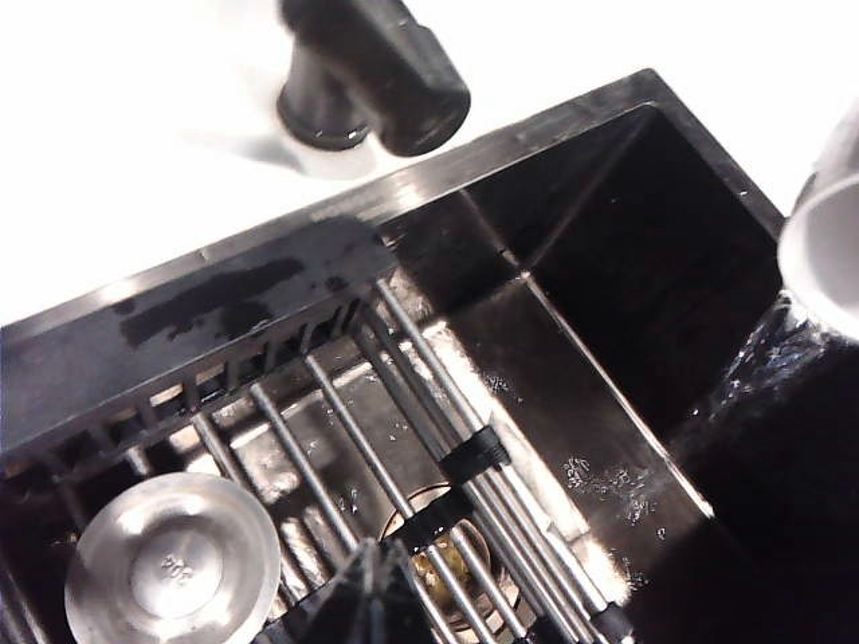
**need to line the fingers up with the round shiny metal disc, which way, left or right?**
left

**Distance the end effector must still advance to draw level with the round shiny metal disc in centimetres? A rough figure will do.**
approx. 11 cm

